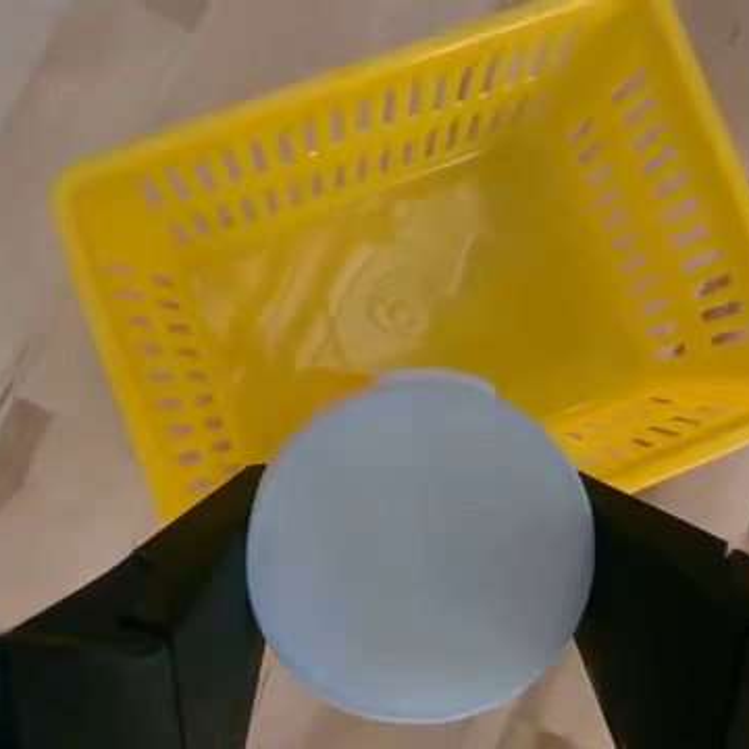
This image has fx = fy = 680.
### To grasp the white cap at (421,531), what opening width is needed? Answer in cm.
4.3 centimetres

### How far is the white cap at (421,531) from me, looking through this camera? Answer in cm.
8.4 centimetres

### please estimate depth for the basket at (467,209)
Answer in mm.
210 millimetres

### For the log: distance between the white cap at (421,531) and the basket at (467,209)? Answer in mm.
147 millimetres

